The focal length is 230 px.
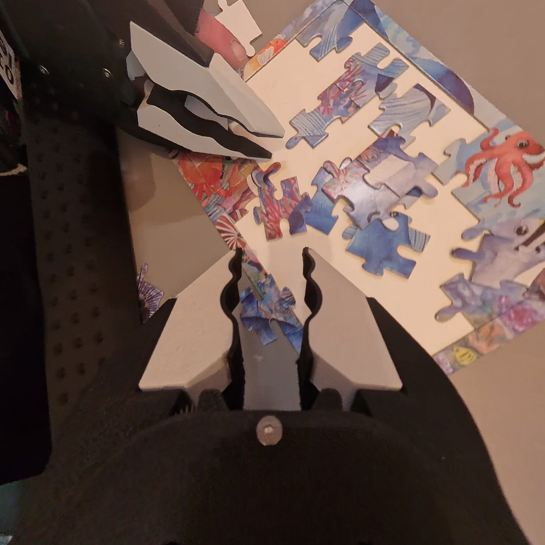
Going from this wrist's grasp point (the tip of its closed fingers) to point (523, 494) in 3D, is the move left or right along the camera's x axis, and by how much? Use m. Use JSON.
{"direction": "right", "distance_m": 0.150}

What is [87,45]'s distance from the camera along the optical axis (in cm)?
12.7

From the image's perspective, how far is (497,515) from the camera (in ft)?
0.137

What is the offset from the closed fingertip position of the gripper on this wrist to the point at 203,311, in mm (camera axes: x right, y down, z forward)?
(-26, 29, -67)

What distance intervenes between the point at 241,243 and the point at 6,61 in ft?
0.528

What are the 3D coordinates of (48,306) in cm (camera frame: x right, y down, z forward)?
(-20.7, 3.2, 21.1)

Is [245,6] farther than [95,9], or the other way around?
[245,6]

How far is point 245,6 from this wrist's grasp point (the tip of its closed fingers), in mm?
254

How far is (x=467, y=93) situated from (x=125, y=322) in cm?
32.3

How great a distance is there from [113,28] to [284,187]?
132 mm

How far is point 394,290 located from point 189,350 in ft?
0.485

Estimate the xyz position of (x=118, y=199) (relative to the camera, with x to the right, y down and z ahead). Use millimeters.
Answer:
(-151, -72, 225)

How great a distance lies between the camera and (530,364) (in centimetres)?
14.3

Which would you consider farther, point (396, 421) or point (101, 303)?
point (101, 303)

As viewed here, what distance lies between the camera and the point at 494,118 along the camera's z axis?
16.2 centimetres

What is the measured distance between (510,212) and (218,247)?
213mm

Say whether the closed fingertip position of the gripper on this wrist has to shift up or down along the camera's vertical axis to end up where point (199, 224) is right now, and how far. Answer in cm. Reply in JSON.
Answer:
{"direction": "up", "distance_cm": 2.9}

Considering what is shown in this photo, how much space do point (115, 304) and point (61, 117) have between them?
0.204 metres

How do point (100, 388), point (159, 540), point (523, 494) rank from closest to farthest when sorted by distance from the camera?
point (159, 540)
point (100, 388)
point (523, 494)

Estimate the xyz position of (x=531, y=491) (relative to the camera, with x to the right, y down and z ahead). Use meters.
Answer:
(0.155, 0.131, 0.137)

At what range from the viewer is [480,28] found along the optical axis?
0.558 ft

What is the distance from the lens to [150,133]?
0.585 feet

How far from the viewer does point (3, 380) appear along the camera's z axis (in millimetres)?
178

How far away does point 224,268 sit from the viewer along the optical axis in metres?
0.110

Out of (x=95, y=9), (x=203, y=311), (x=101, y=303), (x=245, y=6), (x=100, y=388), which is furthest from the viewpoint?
(x=245, y=6)

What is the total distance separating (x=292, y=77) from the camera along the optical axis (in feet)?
0.665
